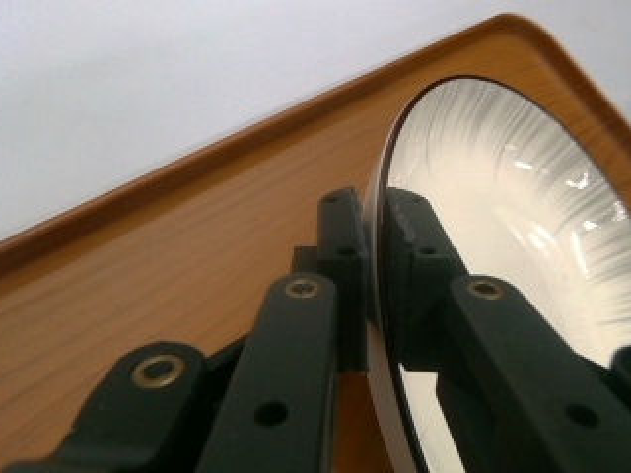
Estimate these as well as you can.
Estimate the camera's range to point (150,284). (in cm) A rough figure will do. That's 14 centimetres.
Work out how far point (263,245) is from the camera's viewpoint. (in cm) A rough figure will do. It's about 15 centimetres away.
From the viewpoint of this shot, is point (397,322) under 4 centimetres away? No
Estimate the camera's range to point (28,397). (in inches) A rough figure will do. Point (28,397) sits about 5 inches away.
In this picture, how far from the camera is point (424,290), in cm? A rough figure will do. 8 centimetres, roughly.
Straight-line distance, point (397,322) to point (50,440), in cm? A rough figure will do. Just about 10 centimetres.
